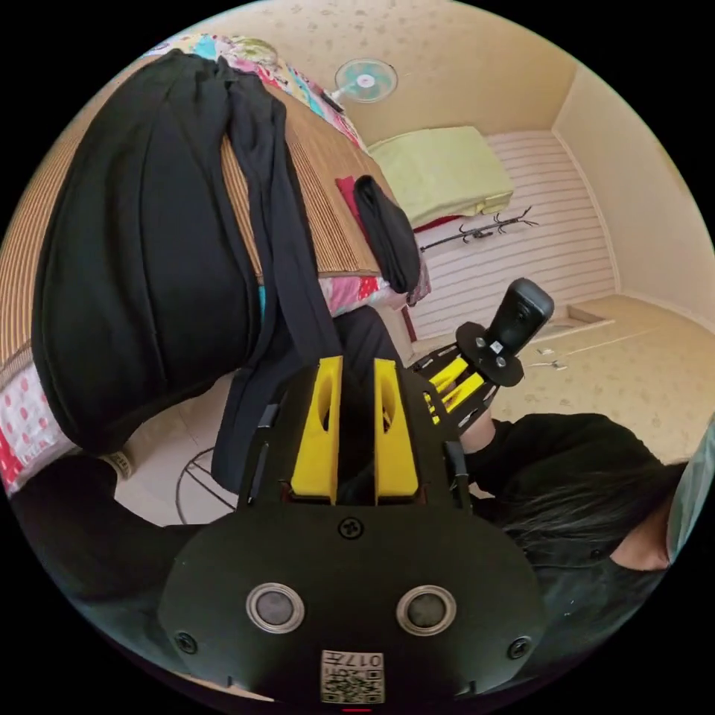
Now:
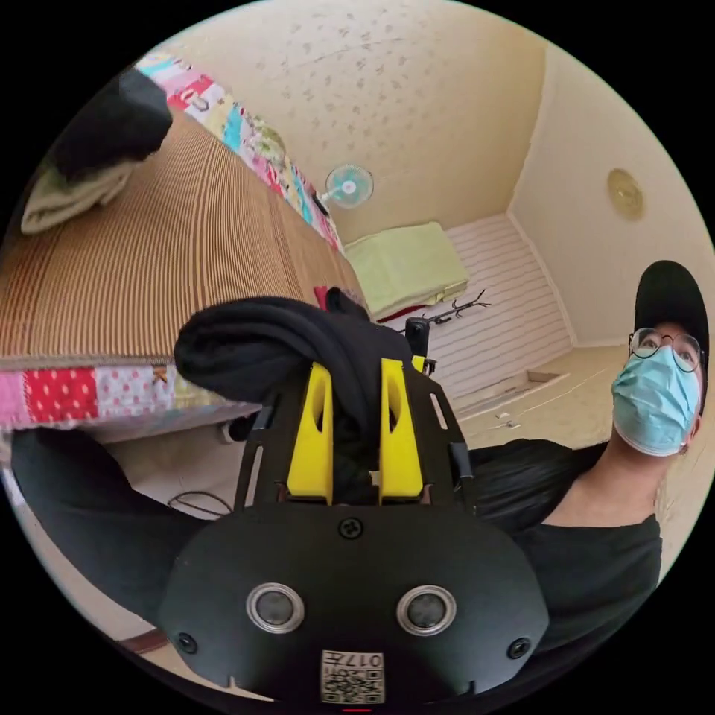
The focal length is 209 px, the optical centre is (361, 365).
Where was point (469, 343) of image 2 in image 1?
[511, 264]
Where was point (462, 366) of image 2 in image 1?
[502, 288]
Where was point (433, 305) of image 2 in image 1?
[472, 217]
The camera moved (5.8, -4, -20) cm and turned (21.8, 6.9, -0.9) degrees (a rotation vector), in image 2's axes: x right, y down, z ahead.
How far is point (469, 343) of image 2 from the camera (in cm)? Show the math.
In image 1: (511, 264)
Lens distortion: too large to triangulate
Estimated depth ≈ 283.0 cm
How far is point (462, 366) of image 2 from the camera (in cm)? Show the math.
In image 1: (502, 288)
Lens distortion: too large to triangulate
Estimated depth ≈ 288.9 cm
